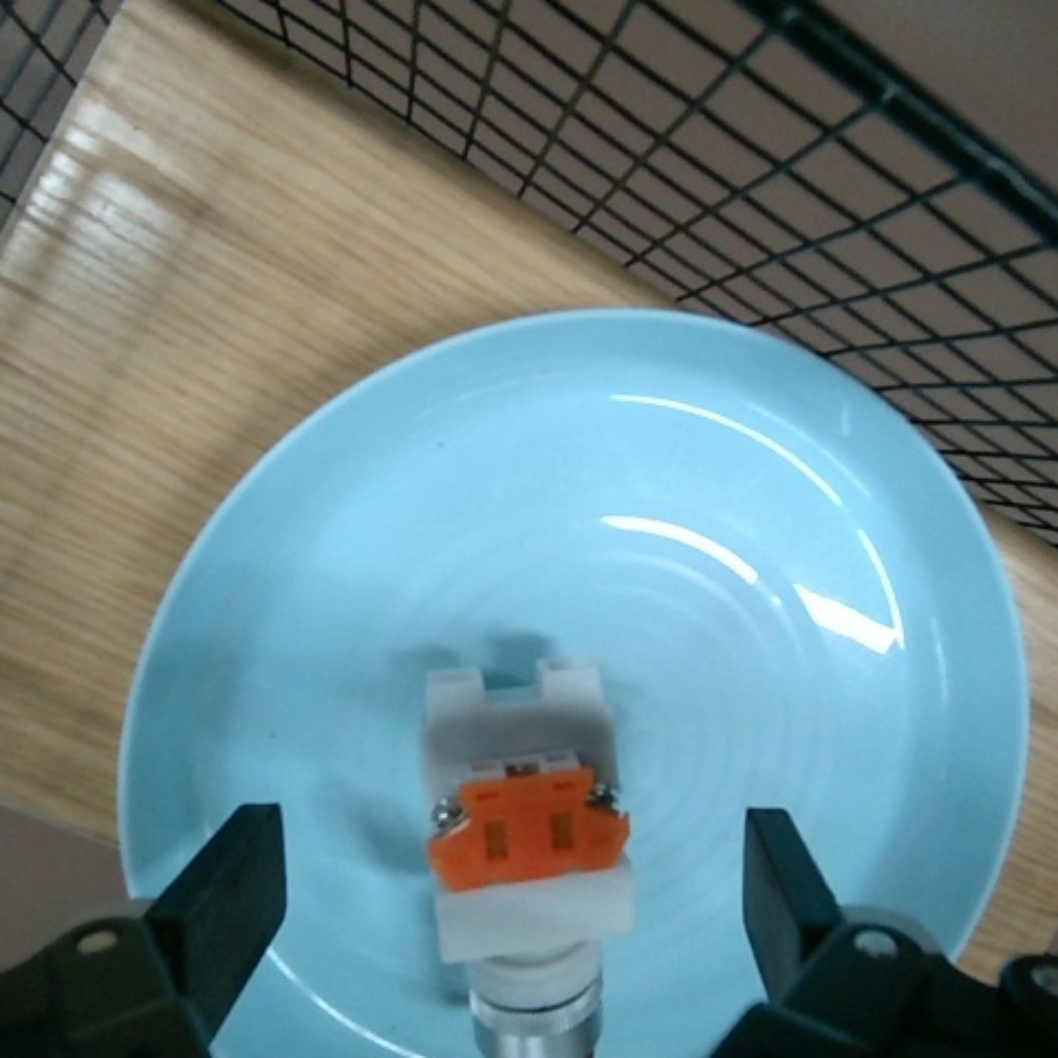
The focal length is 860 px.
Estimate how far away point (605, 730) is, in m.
0.165
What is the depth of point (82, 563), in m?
0.161
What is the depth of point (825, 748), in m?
0.196
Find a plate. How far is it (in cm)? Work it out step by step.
Location: (664, 497)
Opposite edges: (135, 684), (1026, 684)
Span in pixels = 1026 - 135 = 891 px
Physical span: about 18.2 cm
Distance from the camera = focal length * physical span / span in pixels = 860 * 18.2 / 891 = 17.6 cm
